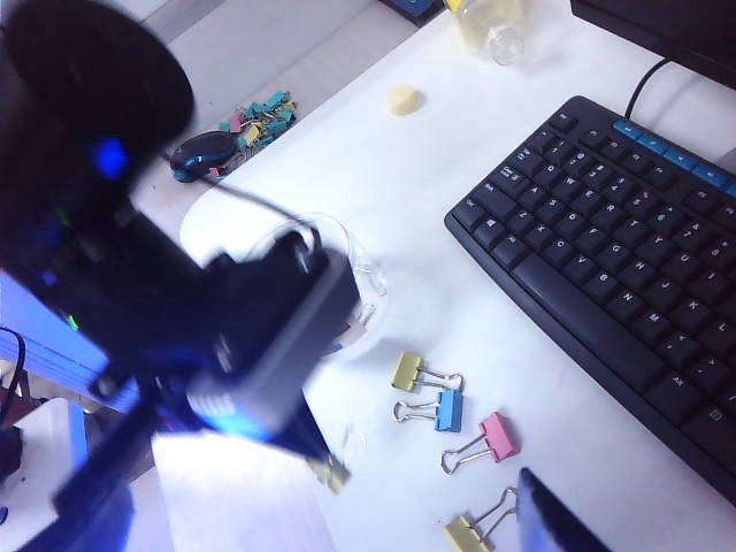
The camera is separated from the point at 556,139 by 395 mm.
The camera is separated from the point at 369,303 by 425 mm.
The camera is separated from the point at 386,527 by 328 mm.
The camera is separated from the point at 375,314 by 417 mm.
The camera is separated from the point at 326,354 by 186 mm.
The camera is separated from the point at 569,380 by 329 mm.
